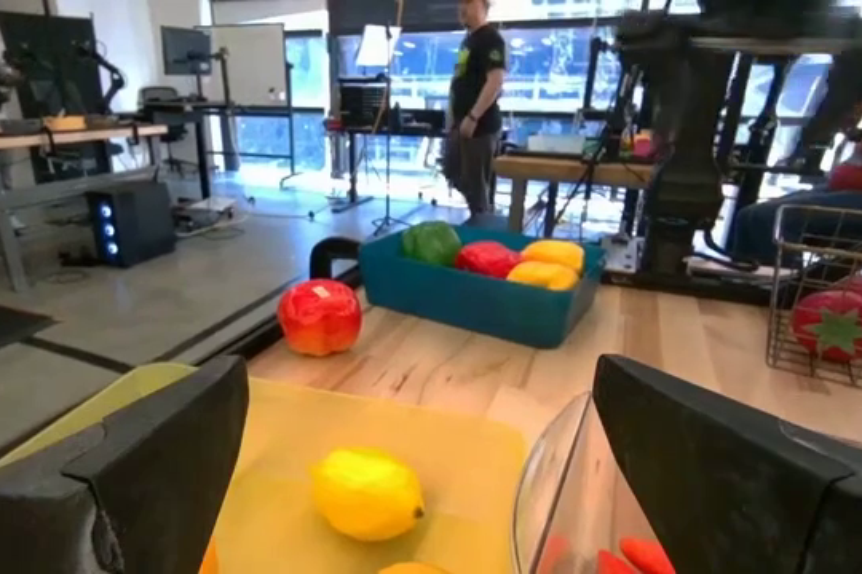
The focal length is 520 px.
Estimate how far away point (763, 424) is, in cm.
7.2
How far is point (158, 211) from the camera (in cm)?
350.6
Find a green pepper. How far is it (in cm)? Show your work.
Pixel: (430, 241)
Endpoints: (403, 243), (460, 243)
Size in the image = 460 − 403 = 57 px
Physical size ≈ 7.0 cm
Depth = focal length × physical size ÷ size in the image = 520 × 7.0 ÷ 57 = 63.9 cm
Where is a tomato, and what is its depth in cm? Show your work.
Pixel: (835, 318)
Endpoints: (835, 290), (835, 361)
Size in the image = 361 − 290 = 71 px
Physical size ≈ 6.7 cm
Depth = focal length × physical size ÷ size in the image = 520 × 6.7 ÷ 71 = 49.1 cm
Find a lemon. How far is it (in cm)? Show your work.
Pixel: (366, 488)
Endpoints: (313, 495), (420, 495)
Size in the image = 420 − 313 = 107 px
Physical size ≈ 6.0 cm
Depth = focal length × physical size ÷ size in the image = 520 × 6.0 ÷ 107 = 29.2 cm
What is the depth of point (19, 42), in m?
3.137
